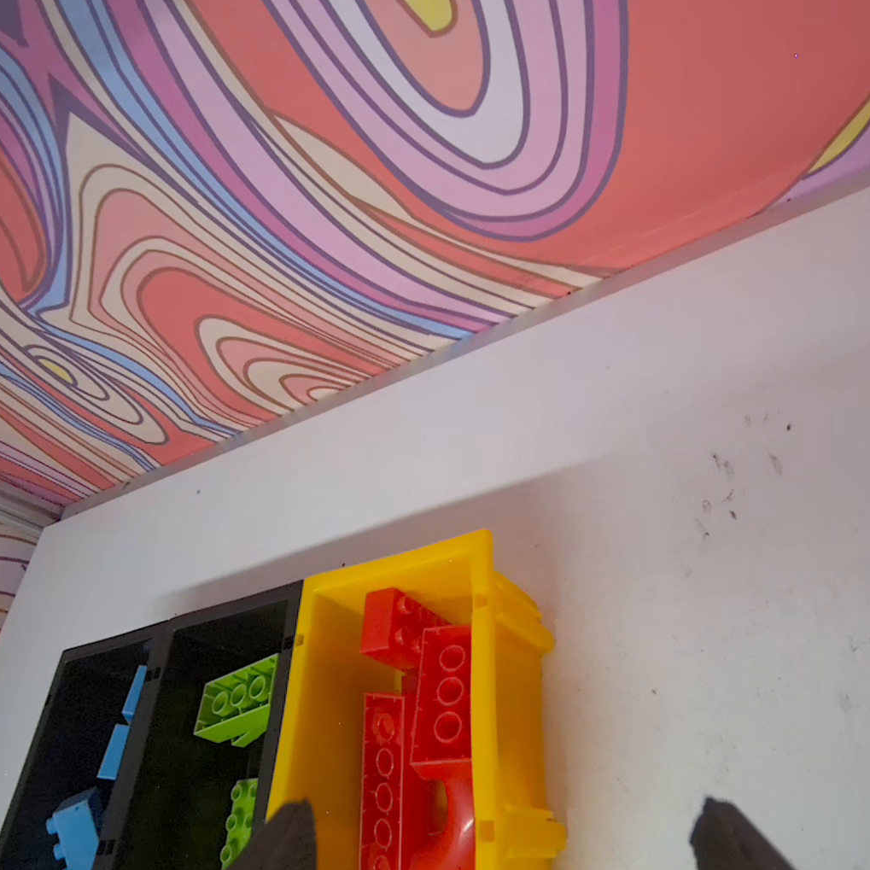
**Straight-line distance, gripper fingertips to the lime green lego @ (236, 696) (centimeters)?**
~31.6cm

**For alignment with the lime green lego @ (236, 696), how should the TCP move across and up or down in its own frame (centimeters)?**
15.9cm to the left; 17.3cm down

